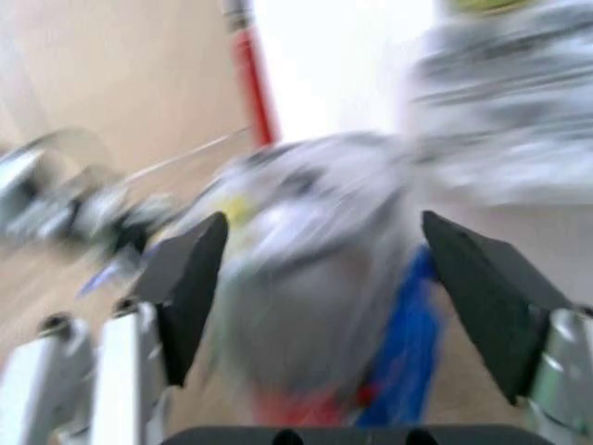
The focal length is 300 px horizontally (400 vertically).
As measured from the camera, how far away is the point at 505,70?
10.76 inches

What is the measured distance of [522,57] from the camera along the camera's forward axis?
10.49 inches

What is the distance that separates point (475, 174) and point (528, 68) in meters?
0.081

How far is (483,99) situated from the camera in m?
0.286

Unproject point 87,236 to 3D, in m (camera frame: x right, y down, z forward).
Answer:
(-0.288, 0.010, 0.415)

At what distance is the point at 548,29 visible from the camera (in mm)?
256

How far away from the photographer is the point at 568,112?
0.860 feet

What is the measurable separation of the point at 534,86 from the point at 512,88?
16 mm

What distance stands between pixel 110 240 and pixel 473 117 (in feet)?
1.504

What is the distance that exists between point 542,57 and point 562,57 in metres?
0.014

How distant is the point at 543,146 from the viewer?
10.80 inches

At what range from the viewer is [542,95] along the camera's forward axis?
26.6 cm

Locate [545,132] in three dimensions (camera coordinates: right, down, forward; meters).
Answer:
(0.229, -0.065, 0.271)

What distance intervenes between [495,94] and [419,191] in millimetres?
102

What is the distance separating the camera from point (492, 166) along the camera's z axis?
29.4 cm

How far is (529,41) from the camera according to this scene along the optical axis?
0.262 metres

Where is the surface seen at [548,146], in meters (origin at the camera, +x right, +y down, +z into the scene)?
(0.233, -0.055, 0.273)
